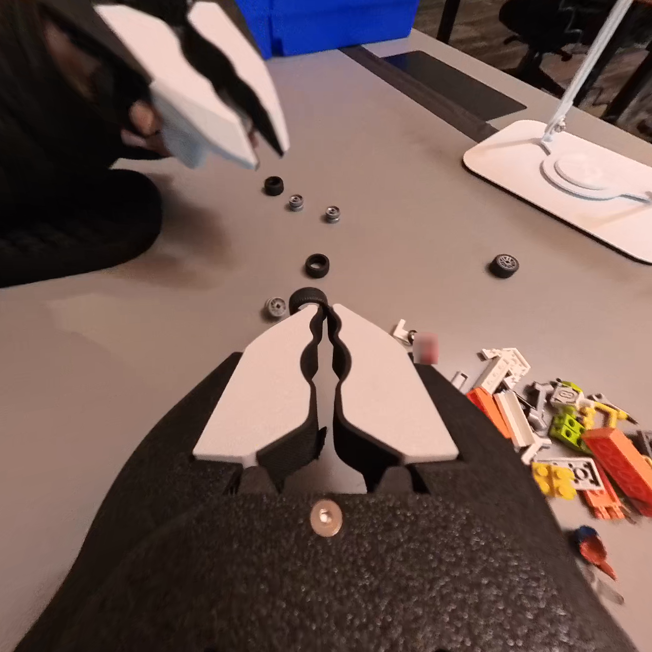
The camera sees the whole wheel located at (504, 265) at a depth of 23.5 centimeters.
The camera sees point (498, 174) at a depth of 31.0 centimeters.
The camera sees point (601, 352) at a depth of 20.6 centimeters.
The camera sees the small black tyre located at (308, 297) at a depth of 13.7 centimeters.
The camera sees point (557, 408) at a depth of 18.2 centimeters.
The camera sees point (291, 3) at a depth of 42.2 centimeters.
